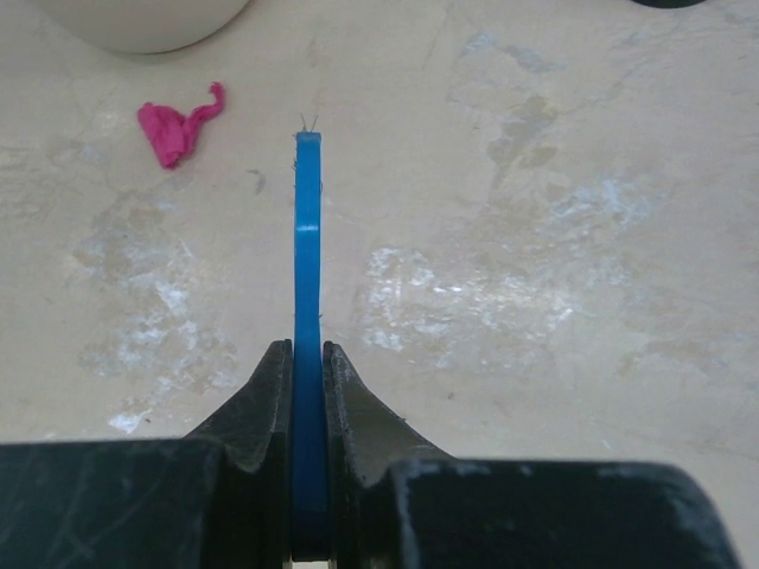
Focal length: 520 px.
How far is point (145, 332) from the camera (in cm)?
39.3
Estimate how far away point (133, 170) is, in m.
0.403
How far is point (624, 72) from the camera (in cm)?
36.5
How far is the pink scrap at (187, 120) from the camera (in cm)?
39.2
